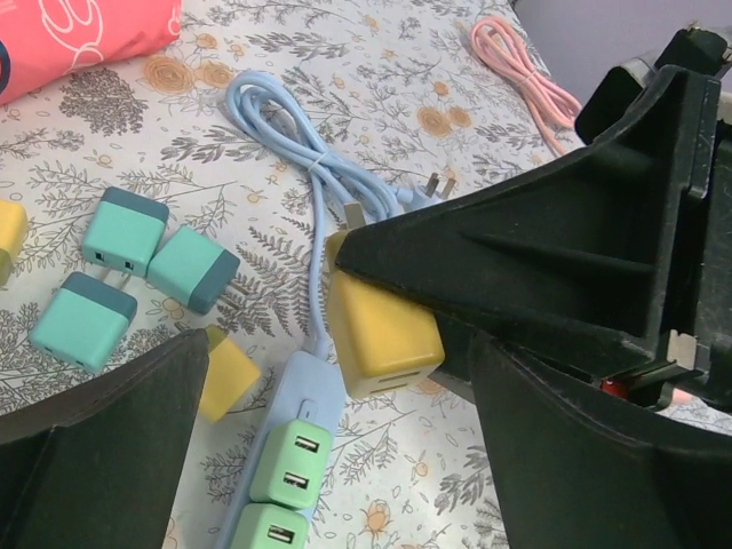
**Question:** How far is the strip near (303, 395) from where the picture was taken?
a. 21 cm
b. 30 cm
**Answer:** b

**Question:** Need depth of the surface at (618, 38) from the camera.
a. 11 cm
b. 19 cm
c. 35 cm
d. 65 cm
**Answer:** d

**Question:** The surface at (197, 64) — depth?
a. 63 cm
b. 41 cm
**Answer:** b

**Question:** Which is more close to camera, the surface at (336, 299) or the surface at (305, 261)?
a. the surface at (305, 261)
b. the surface at (336, 299)
**Answer:** b

**Question:** Estimate the distance from the camera to the surface at (636, 165).
a. 60 cm
b. 122 cm
c. 14 cm
d. 29 cm
**Answer:** c

